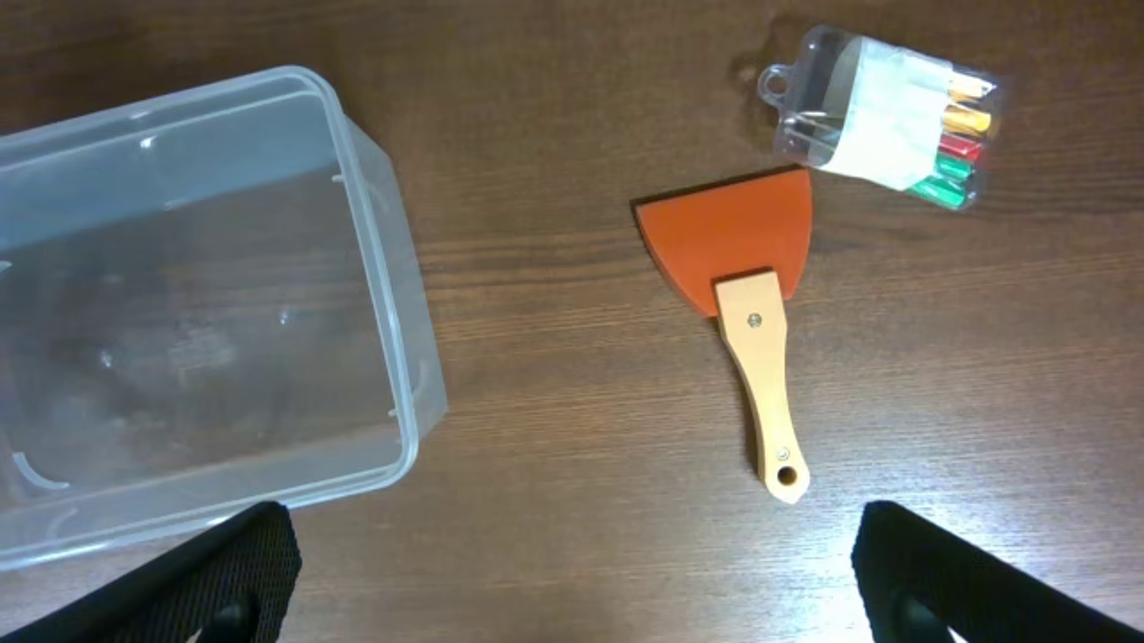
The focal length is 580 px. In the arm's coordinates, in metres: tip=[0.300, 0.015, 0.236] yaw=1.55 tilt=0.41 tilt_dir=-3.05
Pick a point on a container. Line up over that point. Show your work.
Container: pixel (220, 365)
Going straight down, the gripper lands at: (589, 372)
Gap right in the picture ≈ -0.227 m
Gap up in the picture ≈ 0.000 m
Picture right, in the arm's axes = (cos(yaw), sin(yaw)) = (cos(1.55), sin(1.55)) = (0.021, 1.000)
Picture up, in the arm's axes = (-sin(yaw), cos(yaw)) = (-1.000, 0.021)
Move = gap right × picture right + gap up × picture up = -0.227 × (0.021, 1.000) + 0.000 × (-1.000, 0.021) = (-0.005, -0.227) m
New position = tip + move = (0.300, 0.015) + (-0.005, -0.227) = (0.295, -0.212) m
Length of the move = √((-0.005)² + (-0.227)²) = 0.227 m
Lined up before the move (within 0.02 m)? 0.227 ≥ 0.02, so no
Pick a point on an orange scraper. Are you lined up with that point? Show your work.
Orange scraper: pixel (728, 231)
Going straight down, the gripper lands at: (589, 372)
Gap right in the picture ≈ 0.077 m
Gap up in the picture ≈ 0.082 m
Picture right, in the arm's axes = (cos(yaw), sin(yaw)) = (cos(1.55), sin(1.55)) = (0.021, 1.000)
Picture up, in the arm's axes = (-sin(yaw), cos(yaw)) = (-1.000, 0.021)
Move = gap right × picture right + gap up × picture up = 0.077 × (0.021, 1.000) + 0.082 × (-1.000, 0.021) = (-0.080, 0.079) m
New position = tip + move = (0.300, 0.015) + (-0.080, 0.079) = (0.220, 0.094) m
Length of the move = √((-0.080)² + 0.079²) = 0.112 m
Lined up (within 0.02 m)? 0.112 ≥ 0.02, so no
